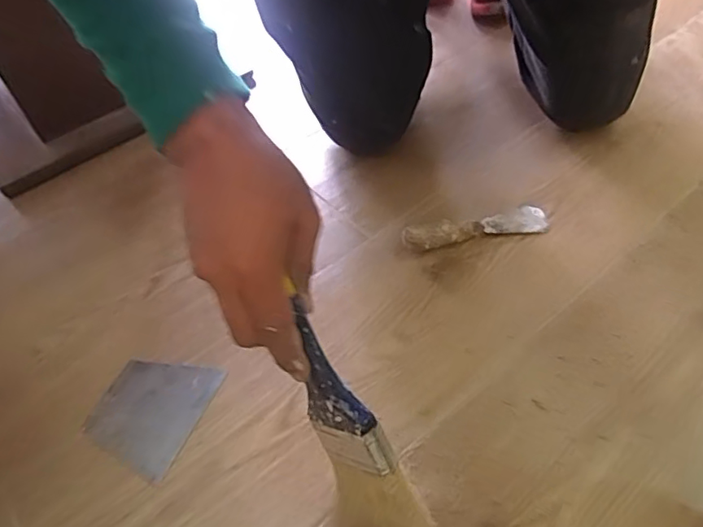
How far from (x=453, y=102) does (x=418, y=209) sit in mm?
220

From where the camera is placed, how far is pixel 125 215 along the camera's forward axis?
67.7 cm

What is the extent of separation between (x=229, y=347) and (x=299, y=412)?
103 millimetres

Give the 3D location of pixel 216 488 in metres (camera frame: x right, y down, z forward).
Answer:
(-0.106, 0.179, 0.450)

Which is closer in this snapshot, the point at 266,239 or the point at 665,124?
the point at 266,239

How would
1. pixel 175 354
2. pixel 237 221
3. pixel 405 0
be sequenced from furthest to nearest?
pixel 405 0 → pixel 175 354 → pixel 237 221

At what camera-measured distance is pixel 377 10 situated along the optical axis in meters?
0.586

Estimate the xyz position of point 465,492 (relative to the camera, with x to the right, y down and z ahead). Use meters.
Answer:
(0.087, 0.175, 0.417)

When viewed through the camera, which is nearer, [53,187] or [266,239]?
[266,239]

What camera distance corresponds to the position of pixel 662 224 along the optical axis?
566mm

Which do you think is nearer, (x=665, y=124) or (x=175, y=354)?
(x=175, y=354)

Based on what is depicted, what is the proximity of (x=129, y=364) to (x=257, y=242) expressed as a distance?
0.298 meters

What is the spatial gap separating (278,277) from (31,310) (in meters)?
0.408

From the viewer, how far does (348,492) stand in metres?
0.399

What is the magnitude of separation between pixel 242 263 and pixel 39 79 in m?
0.533

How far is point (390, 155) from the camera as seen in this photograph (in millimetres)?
699

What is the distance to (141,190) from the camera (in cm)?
69.8

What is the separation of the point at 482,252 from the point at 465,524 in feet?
0.895

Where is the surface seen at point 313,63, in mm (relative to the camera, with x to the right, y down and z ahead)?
(-41, -220, 616)

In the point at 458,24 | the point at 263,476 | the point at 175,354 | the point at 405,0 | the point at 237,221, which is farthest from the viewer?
the point at 458,24

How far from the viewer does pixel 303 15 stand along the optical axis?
58.1 centimetres

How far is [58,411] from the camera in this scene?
0.518 m

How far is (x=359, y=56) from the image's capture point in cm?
60.6
